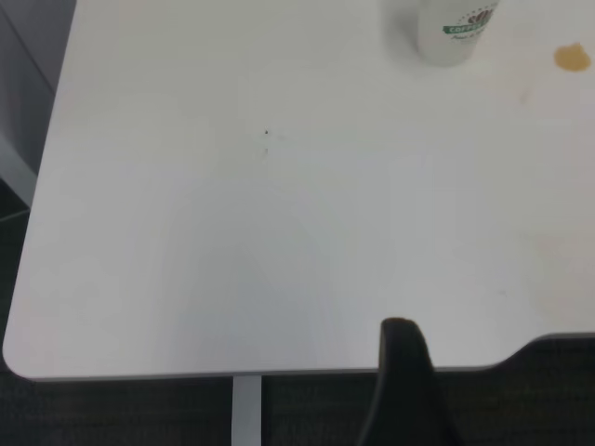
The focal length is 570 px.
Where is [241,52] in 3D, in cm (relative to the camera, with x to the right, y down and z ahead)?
(-6.8, -19.3, 62.0)

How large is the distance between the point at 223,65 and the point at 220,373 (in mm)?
328

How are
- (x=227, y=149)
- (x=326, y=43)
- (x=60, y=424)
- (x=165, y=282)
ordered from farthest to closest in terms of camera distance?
1. (x=60, y=424)
2. (x=326, y=43)
3. (x=227, y=149)
4. (x=165, y=282)

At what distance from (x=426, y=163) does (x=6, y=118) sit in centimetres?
42.0

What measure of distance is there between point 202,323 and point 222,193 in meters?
0.128

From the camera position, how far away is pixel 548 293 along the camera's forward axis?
0.488 metres

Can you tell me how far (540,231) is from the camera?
514 millimetres

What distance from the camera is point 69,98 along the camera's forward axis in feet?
1.963

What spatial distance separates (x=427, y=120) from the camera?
57.3cm

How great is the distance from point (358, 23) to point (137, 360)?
0.422 meters

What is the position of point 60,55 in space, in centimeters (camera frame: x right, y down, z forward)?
(-29.2, -21.1, 69.3)

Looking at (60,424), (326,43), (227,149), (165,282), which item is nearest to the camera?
(165,282)

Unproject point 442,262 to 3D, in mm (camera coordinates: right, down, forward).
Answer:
(123, 29, 502)

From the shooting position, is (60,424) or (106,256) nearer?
(106,256)

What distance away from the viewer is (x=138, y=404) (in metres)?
1.217

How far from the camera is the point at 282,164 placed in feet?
1.816

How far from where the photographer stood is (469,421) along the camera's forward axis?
1.185 meters

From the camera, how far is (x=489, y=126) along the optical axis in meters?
0.567

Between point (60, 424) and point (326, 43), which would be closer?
point (326, 43)

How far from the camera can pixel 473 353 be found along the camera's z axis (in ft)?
1.528

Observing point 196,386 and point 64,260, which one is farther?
point 196,386

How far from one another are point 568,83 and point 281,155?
0.305 meters
